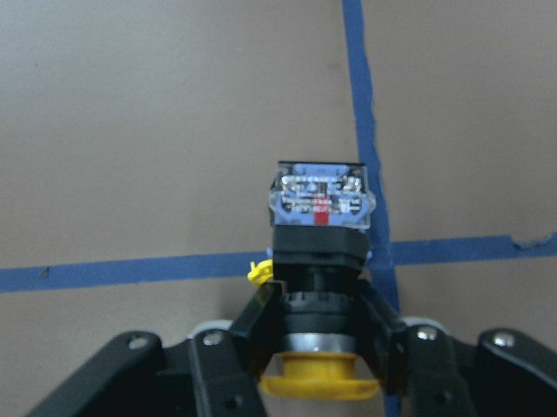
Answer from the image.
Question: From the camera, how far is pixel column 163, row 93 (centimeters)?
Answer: I'd estimate 19.3 cm.

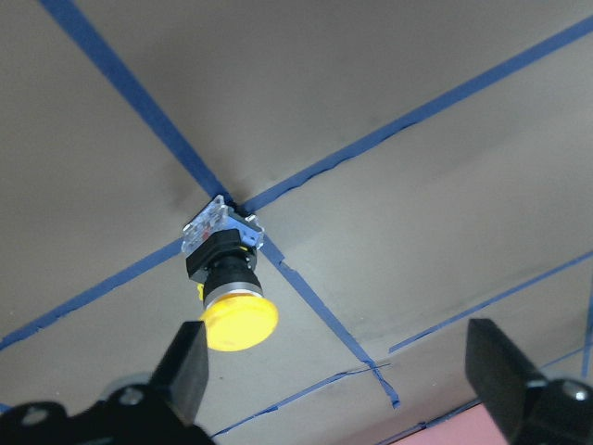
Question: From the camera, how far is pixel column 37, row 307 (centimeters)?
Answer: I'd estimate 26.1 cm.

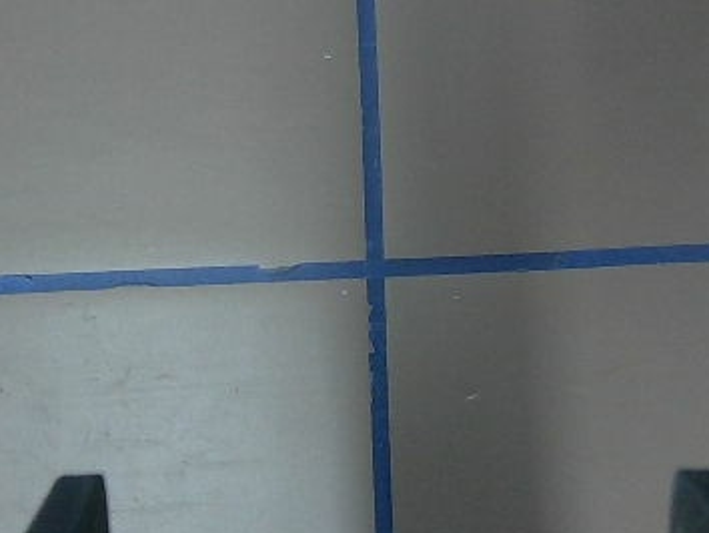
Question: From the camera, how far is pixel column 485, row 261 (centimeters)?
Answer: I'd estimate 51.2 cm.

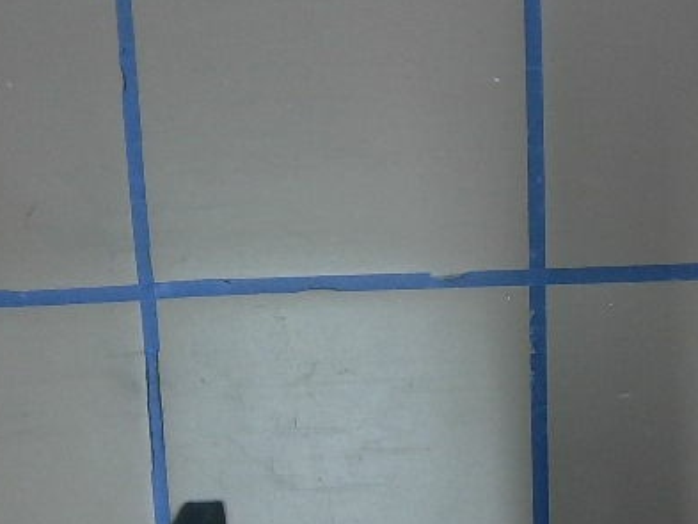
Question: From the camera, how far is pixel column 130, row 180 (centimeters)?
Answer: I'd estimate 51.7 cm.

